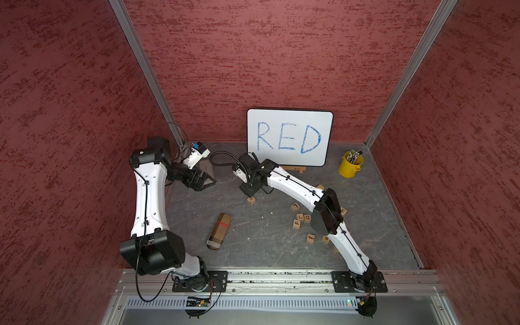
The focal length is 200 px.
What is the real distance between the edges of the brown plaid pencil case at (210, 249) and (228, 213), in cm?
16.5
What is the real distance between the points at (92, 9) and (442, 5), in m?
1.215
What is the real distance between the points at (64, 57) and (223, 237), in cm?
78.5
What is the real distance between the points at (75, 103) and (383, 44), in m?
1.132
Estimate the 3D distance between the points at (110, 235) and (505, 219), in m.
1.251
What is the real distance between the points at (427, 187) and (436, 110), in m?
0.312
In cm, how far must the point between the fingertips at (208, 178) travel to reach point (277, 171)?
27.6
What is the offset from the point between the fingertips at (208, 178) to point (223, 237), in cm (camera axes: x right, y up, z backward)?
3.5, -26.6, -10.1
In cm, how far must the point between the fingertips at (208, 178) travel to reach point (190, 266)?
29.6
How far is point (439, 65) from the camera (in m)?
0.765
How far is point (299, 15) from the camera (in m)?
0.741
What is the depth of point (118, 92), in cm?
74.0
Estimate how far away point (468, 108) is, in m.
0.654
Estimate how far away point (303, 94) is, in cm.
100.4
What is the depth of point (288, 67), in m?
0.894
